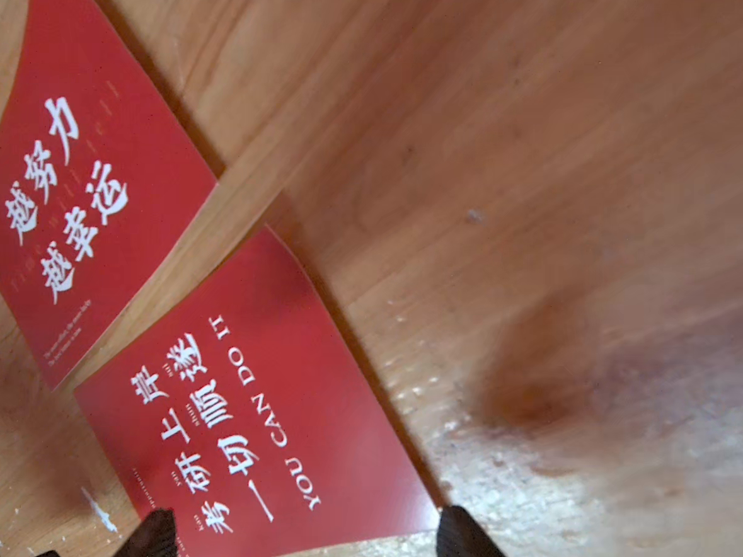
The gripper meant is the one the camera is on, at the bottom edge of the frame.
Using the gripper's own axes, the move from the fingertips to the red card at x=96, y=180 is 8 cm to the left, 5 cm up and 9 cm forward.
